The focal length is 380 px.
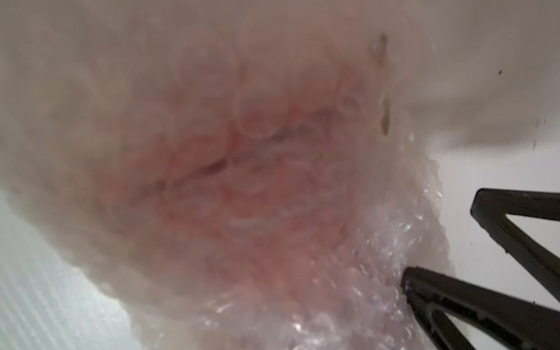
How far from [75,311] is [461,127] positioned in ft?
0.668

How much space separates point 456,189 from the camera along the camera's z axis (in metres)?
0.208

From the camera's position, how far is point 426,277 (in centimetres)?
14.2

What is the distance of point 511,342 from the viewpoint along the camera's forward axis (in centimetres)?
11.9

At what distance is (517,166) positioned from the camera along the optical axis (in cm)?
21.4

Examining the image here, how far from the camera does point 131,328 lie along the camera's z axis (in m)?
0.185

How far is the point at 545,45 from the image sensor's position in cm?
19.1

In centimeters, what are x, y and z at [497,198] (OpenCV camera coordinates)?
(10.3, 1.0, 16.4)

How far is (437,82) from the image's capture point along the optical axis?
7.19 inches

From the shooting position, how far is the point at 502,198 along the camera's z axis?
6.41 inches

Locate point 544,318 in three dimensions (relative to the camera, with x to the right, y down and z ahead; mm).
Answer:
(86, 44, 109)

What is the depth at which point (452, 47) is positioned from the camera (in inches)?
7.01

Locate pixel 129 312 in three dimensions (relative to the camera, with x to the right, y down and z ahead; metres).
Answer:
(-0.066, 0.058, 0.180)
